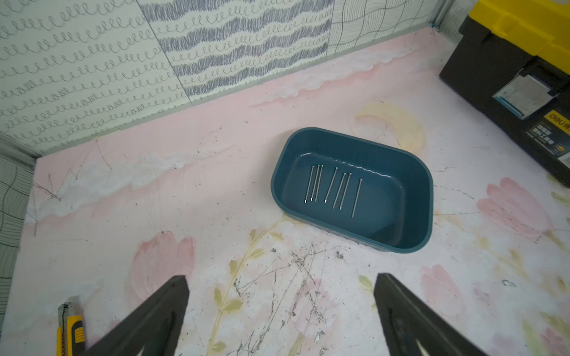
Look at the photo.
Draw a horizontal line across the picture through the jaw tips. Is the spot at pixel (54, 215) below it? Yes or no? No.
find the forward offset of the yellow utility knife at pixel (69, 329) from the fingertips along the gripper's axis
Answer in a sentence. The yellow utility knife at pixel (69, 329) lies ahead of the gripper tips, along the gripper axis, by 4.0 inches.
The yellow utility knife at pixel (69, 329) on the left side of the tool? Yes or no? yes
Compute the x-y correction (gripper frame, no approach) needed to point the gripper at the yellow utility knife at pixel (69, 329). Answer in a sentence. It's 12.2 inches to the left and 9.2 inches down in the gripper's frame.
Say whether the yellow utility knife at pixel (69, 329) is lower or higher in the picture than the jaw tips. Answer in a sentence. In the picture, the yellow utility knife at pixel (69, 329) appears lower than the jaw tips.
